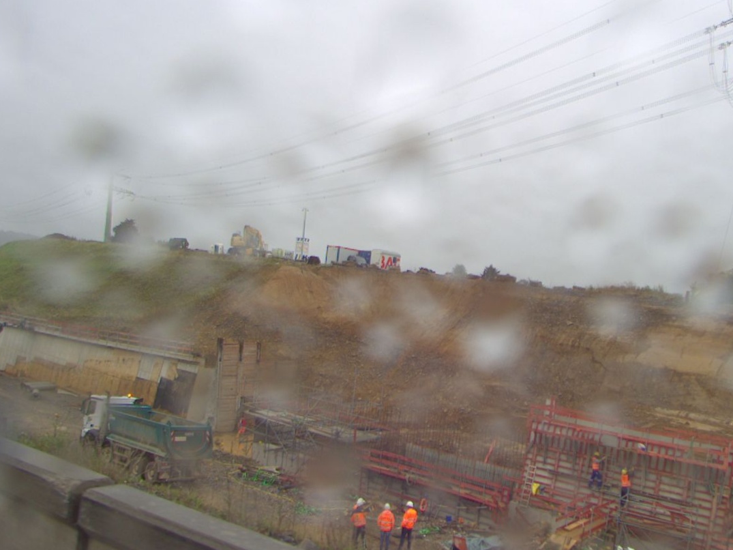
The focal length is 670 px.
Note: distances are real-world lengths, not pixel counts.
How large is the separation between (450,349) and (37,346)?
45.8m

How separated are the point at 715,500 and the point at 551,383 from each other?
27.3 m

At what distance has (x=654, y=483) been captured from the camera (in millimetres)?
30691

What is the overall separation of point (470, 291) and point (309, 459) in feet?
101

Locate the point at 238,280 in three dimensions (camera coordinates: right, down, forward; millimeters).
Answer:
(-13597, 707, 73474)

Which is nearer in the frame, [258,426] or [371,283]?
[258,426]

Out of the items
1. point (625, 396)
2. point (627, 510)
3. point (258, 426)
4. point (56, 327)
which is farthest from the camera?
point (56, 327)

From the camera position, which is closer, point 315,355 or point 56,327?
point 315,355

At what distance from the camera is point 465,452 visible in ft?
143

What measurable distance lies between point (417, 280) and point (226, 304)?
789 inches

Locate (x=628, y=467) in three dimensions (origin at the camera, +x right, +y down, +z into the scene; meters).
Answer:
(12.84, 9.01, 31.38)

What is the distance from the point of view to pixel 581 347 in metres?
58.5

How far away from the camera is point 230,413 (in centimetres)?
5758

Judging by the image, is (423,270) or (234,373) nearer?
(234,373)

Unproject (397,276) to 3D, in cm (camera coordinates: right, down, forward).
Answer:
(347, 14, 7480)

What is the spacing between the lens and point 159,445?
3330 cm

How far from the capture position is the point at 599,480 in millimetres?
31754

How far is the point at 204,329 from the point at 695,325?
44039 mm

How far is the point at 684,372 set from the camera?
51673 millimetres

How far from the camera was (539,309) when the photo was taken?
64.6 meters

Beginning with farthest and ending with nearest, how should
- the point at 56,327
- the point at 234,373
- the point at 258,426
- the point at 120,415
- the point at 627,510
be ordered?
the point at 56,327 > the point at 234,373 > the point at 258,426 > the point at 120,415 > the point at 627,510

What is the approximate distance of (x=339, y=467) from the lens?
41.6 m

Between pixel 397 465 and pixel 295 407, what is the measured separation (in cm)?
1296
